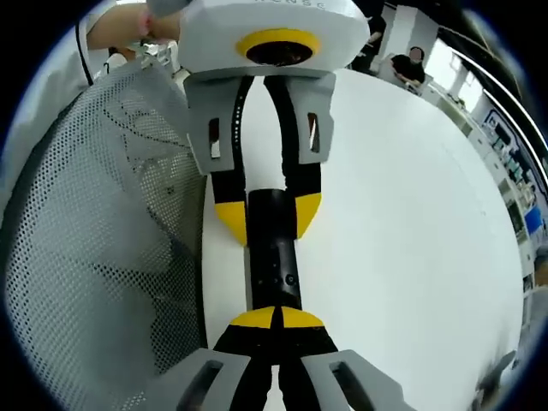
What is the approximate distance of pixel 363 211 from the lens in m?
0.184

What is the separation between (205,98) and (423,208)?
0.928 ft

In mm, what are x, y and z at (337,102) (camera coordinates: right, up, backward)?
(131, 243, -305)

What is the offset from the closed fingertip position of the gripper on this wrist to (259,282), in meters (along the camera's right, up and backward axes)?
(-0.025, 0.003, -0.014)

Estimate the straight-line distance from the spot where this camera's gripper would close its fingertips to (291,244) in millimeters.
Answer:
46

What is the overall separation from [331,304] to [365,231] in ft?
0.273

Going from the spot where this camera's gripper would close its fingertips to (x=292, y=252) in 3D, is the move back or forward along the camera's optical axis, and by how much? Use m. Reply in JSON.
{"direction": "forward", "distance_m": 0.030}

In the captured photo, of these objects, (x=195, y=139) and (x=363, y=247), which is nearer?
(x=195, y=139)

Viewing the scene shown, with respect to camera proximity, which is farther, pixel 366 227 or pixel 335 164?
pixel 335 164

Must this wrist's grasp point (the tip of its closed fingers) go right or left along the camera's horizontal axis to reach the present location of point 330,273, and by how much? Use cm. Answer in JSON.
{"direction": "right", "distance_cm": 3.8}

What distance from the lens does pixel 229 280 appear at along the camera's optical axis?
0.144 m

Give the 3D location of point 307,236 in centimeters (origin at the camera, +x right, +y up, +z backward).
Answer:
(3.0, -1.7, -16.7)

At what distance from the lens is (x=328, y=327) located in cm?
13.0

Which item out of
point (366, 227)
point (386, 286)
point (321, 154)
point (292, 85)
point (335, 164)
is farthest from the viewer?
point (335, 164)

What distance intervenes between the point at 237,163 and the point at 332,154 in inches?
6.04

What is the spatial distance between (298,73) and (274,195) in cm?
11.5

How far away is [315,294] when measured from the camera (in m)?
0.143

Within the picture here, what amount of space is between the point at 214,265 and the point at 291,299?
7.2 centimetres

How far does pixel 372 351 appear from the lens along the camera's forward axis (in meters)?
0.117

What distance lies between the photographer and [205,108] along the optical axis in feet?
0.287

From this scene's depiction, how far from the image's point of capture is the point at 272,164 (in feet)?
0.671

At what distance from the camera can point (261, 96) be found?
289 millimetres

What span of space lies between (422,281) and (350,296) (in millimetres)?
103

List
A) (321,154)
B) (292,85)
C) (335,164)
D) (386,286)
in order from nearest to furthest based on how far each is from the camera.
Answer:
1. (292,85)
2. (321,154)
3. (386,286)
4. (335,164)

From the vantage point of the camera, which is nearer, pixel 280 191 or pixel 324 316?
pixel 324 316

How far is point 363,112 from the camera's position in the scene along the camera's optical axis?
29.7 centimetres

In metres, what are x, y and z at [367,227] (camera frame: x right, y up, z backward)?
(0.099, -0.010, -0.176)
